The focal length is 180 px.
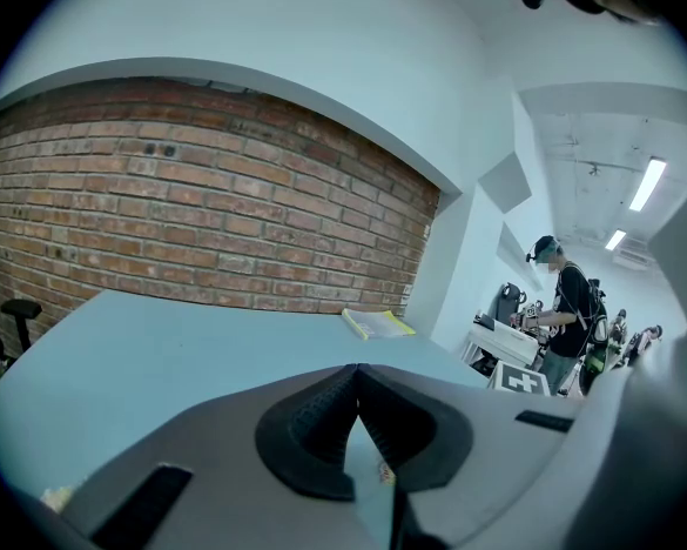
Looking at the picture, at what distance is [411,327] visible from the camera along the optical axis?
2.740ft

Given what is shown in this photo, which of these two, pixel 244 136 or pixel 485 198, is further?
pixel 485 198

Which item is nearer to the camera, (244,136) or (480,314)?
(244,136)

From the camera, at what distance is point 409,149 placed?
51.4cm

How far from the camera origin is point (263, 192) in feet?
1.60

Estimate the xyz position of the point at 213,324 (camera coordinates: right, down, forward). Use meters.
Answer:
(-0.356, 0.134, 0.418)

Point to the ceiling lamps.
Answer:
(647, 185)

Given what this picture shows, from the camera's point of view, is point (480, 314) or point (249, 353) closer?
point (249, 353)

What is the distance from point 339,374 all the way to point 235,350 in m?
0.38

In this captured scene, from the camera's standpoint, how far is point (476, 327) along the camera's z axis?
3.202 ft

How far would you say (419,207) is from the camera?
0.75 m

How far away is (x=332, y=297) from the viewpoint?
2.256 ft

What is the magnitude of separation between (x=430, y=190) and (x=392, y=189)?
239mm

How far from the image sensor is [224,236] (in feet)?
1.56

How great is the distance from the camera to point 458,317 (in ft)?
2.63

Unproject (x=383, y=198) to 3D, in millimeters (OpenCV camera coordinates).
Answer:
(156, -307, 662)

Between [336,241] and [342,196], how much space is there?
6.29 inches

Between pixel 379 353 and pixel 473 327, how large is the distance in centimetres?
88.9
